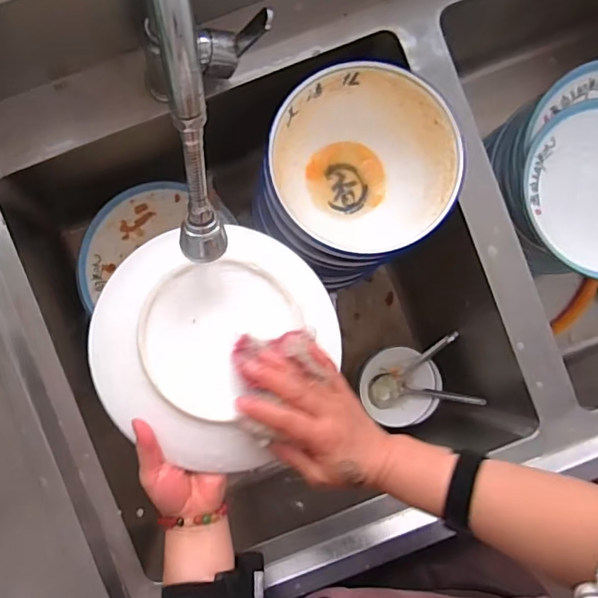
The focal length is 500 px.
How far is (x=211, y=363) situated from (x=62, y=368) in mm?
212

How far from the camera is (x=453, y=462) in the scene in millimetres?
451

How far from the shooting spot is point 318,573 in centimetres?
56.4

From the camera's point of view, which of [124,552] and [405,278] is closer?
[124,552]

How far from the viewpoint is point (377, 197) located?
0.642 metres

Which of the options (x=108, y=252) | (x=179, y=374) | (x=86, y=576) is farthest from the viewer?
(x=108, y=252)

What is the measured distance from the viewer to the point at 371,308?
86.1cm

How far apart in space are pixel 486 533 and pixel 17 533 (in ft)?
1.655

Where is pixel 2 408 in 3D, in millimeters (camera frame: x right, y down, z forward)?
(-343, 126, 523)

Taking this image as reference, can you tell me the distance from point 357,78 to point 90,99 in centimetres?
30.4

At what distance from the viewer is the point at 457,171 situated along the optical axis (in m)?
0.580

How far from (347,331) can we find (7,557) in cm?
59.3

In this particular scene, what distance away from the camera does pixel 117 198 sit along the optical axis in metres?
0.693

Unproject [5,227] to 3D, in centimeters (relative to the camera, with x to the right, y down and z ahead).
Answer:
(-34.0, -8.4, 54.4)

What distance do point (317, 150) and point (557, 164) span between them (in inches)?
12.95

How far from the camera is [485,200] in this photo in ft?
2.114

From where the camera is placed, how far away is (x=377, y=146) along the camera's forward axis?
2.062 ft

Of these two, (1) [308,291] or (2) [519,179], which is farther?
(2) [519,179]

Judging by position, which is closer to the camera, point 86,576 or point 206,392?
point 206,392

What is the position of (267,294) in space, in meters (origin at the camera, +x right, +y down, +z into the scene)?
(-0.034, -0.002, 0.487)

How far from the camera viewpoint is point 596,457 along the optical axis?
63.8cm

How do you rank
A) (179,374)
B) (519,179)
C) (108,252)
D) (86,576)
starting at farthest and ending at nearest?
(519,179) > (108,252) > (86,576) > (179,374)

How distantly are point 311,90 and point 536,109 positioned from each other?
0.355 meters
